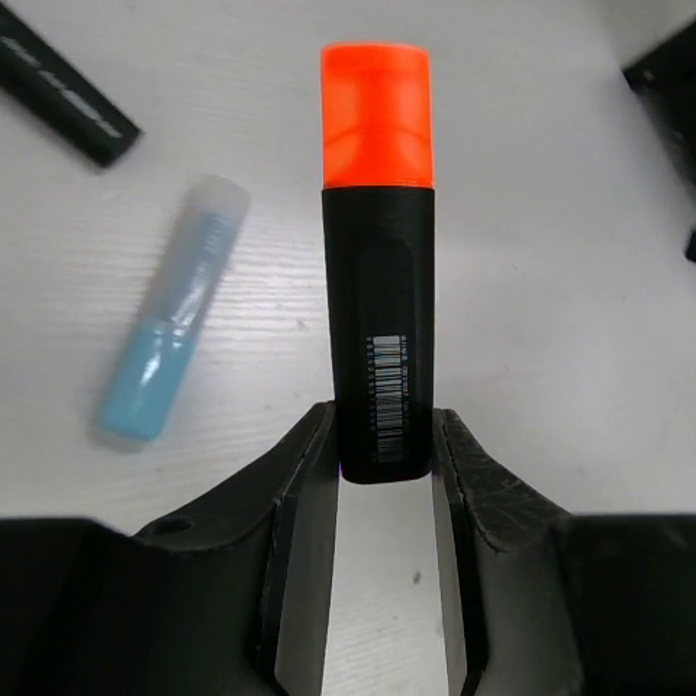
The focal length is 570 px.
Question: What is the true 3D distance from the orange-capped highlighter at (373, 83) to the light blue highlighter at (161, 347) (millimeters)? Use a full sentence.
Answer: The distance separating the orange-capped highlighter at (373, 83) and the light blue highlighter at (161, 347) is roughly 141 millimeters.

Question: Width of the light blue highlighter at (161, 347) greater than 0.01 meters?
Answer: Yes.

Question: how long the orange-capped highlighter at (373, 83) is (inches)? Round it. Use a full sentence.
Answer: Physically, the orange-capped highlighter at (373, 83) is about 4 inches in length.

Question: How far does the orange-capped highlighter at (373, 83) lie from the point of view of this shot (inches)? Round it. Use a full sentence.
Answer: The orange-capped highlighter at (373, 83) lies at roughly 5 inches from the camera.

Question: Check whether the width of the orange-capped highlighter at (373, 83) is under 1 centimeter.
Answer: No.

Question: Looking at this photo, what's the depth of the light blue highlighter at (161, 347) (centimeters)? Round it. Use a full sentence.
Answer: Seen from the camera, the light blue highlighter at (161, 347) lies at a depth of 22 centimeters.

